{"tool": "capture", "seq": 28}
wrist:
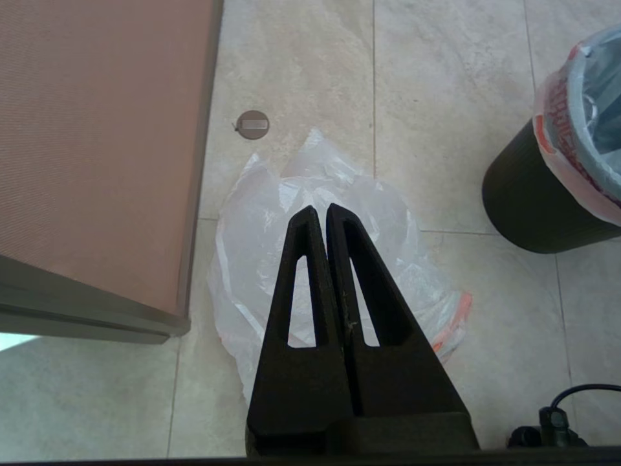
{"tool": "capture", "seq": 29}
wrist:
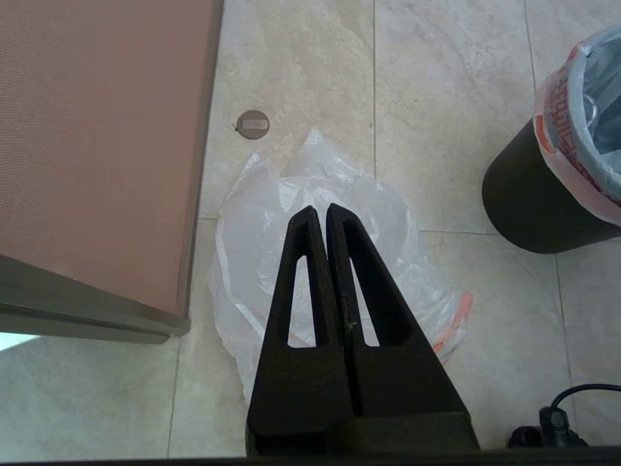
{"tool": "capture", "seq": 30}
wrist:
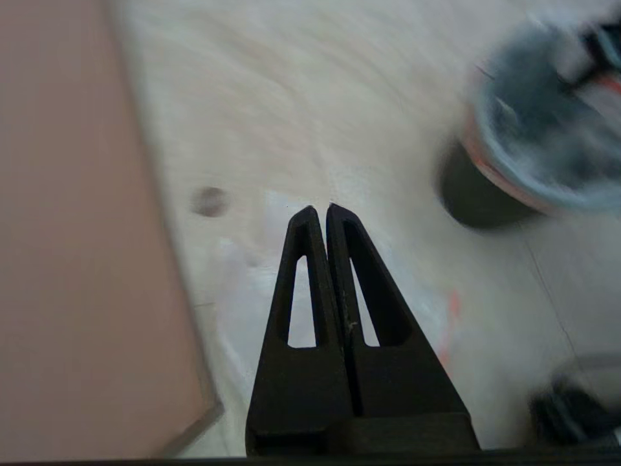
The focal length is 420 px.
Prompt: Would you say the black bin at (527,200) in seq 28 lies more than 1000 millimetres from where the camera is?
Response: no

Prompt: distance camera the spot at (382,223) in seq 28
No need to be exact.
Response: 655 millimetres

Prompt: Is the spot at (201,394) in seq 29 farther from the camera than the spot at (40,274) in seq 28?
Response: yes

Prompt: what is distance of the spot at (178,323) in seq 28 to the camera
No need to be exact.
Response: 569 millimetres

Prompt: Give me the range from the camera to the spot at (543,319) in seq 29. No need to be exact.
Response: 713 millimetres

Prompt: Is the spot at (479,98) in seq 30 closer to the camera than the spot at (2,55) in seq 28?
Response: no

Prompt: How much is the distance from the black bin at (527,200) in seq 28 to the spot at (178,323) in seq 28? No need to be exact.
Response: 545 millimetres

